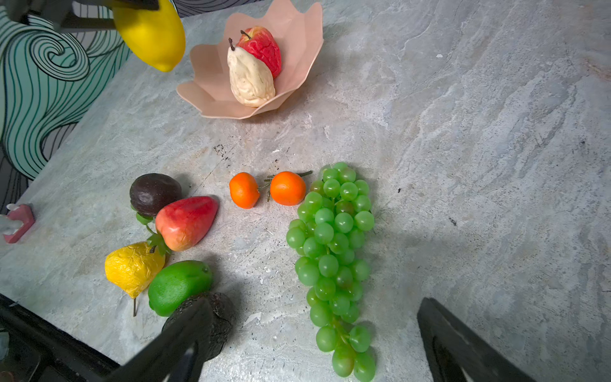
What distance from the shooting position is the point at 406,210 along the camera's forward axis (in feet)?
0.771

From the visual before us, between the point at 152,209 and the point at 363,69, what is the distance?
361mm

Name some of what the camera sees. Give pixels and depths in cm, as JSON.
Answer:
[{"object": "table", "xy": [479, 132], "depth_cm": 24.9}, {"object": "grapes", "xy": [330, 237], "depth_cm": 18.9}]

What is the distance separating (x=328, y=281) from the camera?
185 mm

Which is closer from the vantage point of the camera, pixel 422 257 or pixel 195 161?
pixel 422 257

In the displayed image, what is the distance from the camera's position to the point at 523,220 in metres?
0.202

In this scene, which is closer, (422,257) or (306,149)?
(422,257)

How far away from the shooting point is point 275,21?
38.9 cm

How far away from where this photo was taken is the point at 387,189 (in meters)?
0.250

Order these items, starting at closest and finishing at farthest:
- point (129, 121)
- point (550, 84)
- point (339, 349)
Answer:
point (339, 349) < point (550, 84) < point (129, 121)

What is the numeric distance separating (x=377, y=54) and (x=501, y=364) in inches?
15.13

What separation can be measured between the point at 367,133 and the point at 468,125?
0.384 ft

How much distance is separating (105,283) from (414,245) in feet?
1.354

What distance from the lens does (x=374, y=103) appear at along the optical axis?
1.011ft

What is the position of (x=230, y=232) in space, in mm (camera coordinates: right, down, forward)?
(-110, 55, 283)

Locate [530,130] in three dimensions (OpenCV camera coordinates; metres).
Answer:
(0.236, -0.060, 0.235)

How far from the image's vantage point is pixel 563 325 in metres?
0.167

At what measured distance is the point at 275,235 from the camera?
26.4 cm
